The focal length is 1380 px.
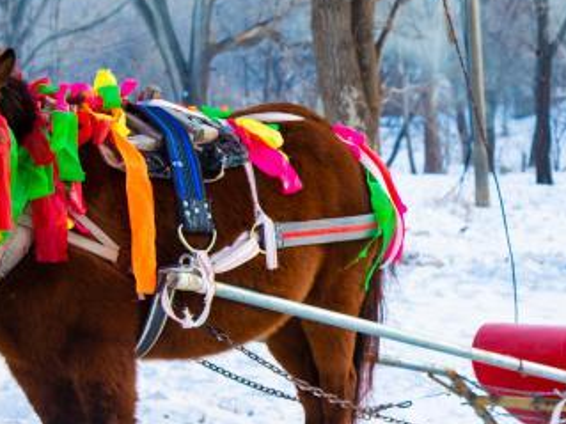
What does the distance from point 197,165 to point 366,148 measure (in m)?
1.06

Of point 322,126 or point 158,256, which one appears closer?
point 158,256

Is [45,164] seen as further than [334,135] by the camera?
No

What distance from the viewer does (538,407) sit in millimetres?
5457

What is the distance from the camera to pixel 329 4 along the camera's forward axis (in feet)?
42.7

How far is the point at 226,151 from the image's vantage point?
5.04 meters

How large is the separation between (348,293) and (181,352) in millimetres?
832

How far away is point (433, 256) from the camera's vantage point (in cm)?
1486

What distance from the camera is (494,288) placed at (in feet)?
42.1

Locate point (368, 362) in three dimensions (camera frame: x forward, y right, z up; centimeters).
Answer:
(577, 36, -63)

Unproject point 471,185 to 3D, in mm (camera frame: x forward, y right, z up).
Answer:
(26867, 3695, 524)

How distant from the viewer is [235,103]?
51.0 m

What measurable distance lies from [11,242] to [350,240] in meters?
1.57

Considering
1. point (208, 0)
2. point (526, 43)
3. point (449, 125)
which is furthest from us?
point (449, 125)

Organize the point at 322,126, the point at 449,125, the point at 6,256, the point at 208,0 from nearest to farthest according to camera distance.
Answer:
1. the point at 6,256
2. the point at 322,126
3. the point at 208,0
4. the point at 449,125

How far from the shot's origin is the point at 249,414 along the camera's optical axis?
7.76m

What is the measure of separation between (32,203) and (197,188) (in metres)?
0.65

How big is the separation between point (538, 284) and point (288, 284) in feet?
26.8

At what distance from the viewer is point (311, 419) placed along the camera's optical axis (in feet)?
18.4

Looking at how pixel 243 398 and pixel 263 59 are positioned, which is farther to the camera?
pixel 263 59

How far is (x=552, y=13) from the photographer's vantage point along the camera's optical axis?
34.7 m

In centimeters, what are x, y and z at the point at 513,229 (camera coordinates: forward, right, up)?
(1893, 320, -25)

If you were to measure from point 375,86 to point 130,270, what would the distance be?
8.88 meters
